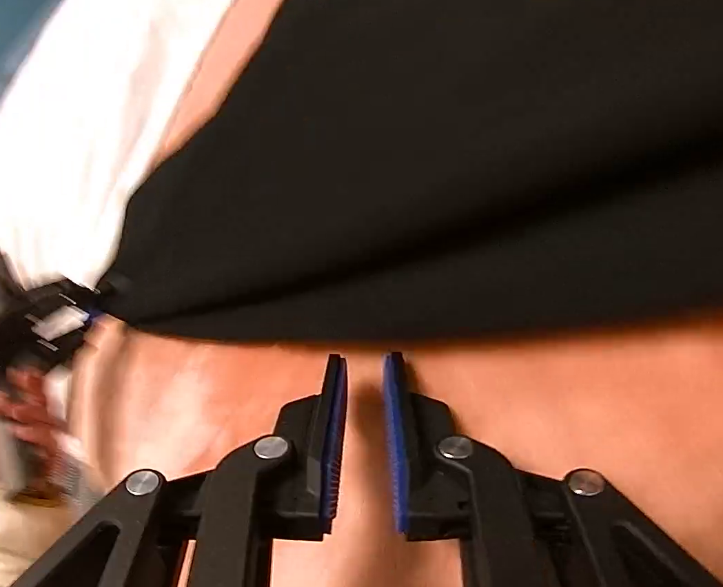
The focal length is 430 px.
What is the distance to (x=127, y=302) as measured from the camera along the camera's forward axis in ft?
1.010

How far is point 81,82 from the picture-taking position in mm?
620

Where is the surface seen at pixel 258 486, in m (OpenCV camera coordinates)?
(-0.019, 0.036, 0.073)

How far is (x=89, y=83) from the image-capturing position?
2.031 feet

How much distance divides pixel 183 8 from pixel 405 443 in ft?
3.041

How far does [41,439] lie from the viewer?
27.3cm

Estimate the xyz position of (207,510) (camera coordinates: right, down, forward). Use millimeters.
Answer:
(-27, 39, 65)

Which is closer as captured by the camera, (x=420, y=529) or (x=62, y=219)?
(x=420, y=529)

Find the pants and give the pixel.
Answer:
(543,119)

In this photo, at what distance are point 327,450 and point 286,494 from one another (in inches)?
0.56

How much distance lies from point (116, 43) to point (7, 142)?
33.3 cm

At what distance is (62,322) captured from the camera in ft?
0.983

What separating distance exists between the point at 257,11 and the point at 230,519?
1.949 ft

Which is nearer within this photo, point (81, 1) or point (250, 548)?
point (250, 548)

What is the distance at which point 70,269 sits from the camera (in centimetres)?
61.1

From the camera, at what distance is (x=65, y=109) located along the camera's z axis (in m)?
0.618

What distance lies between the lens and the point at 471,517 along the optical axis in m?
0.066

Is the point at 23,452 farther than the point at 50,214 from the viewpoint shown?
No
